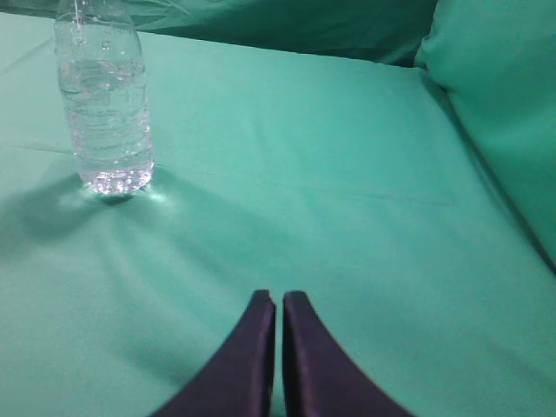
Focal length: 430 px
camera range to the surface at (321, 330):
3.7 inches
sensor-to-surface at (78, 387) distance:
9.0 inches
viewer distance to the surface at (34, 348):
9.6 inches
sensor-to-surface at (53, 103) distance:
18.0 inches
